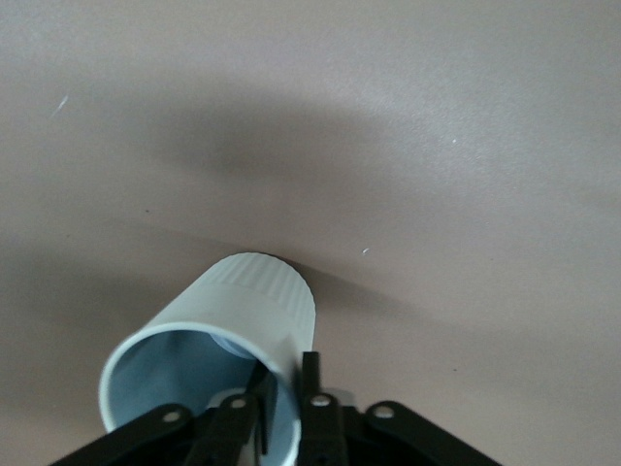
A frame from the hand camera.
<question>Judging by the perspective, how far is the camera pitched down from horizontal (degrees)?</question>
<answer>74 deg.</answer>
